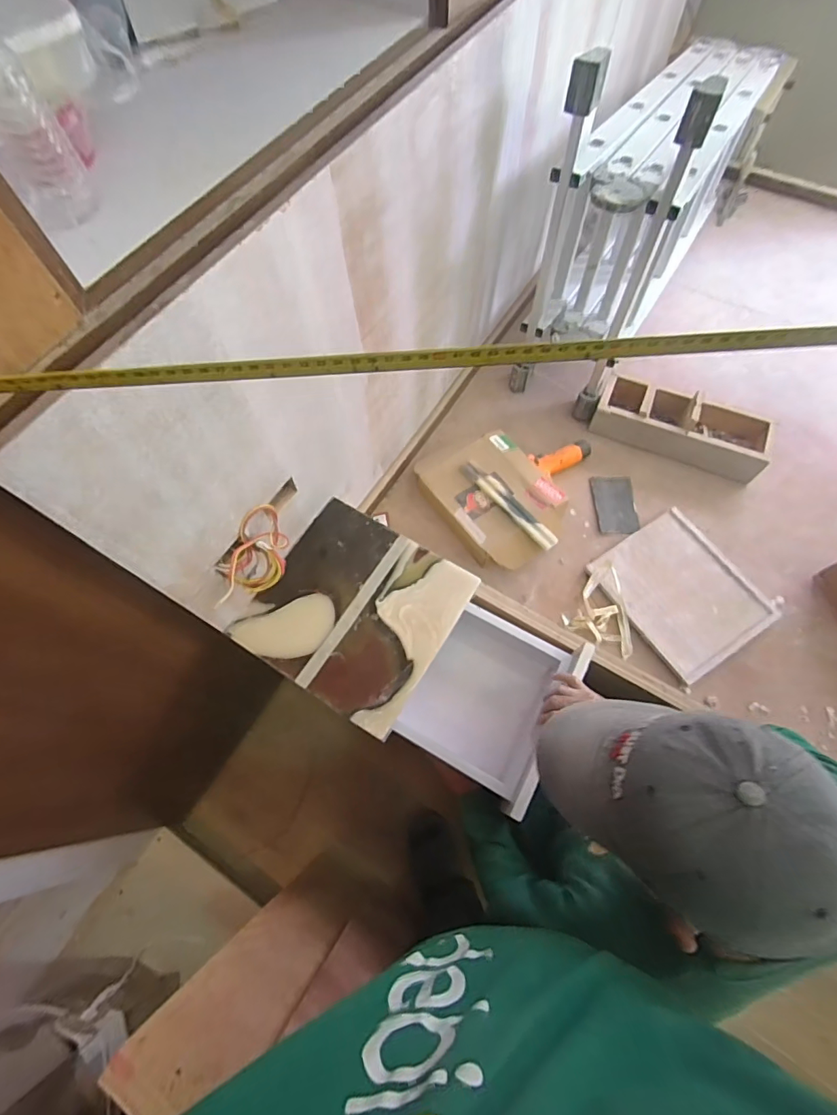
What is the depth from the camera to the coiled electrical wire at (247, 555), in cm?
82.9
